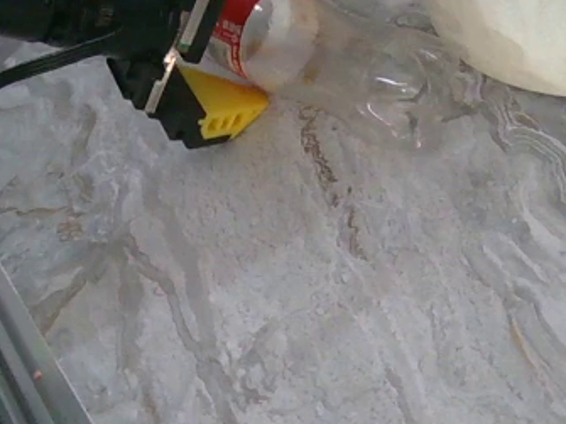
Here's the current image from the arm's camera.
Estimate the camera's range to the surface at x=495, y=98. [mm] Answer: 355 millimeters.
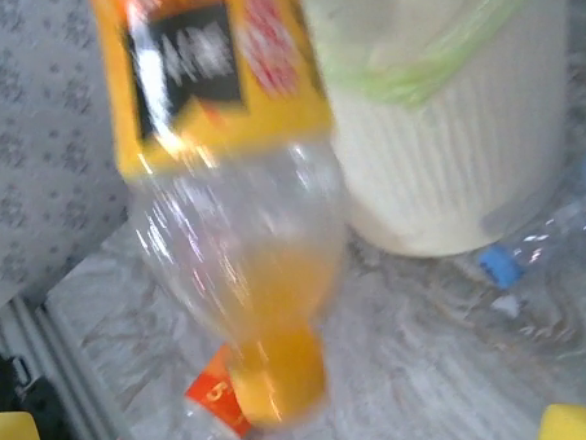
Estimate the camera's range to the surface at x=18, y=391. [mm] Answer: 463 millimeters.
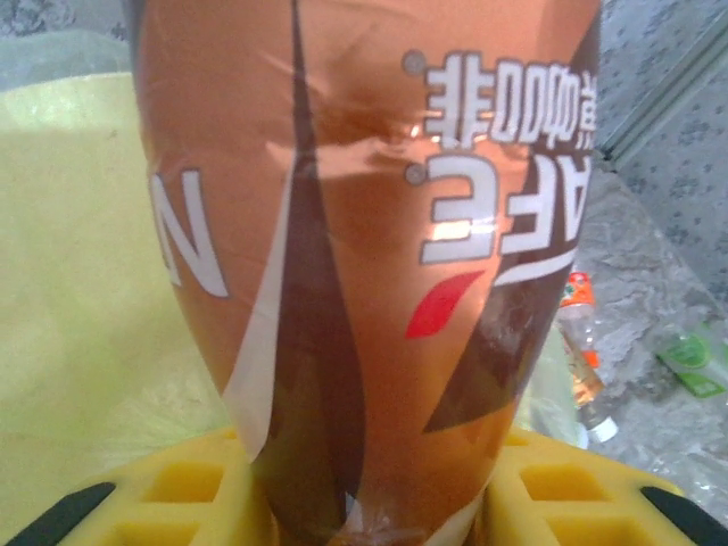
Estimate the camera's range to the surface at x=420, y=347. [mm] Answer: 48 millimeters.
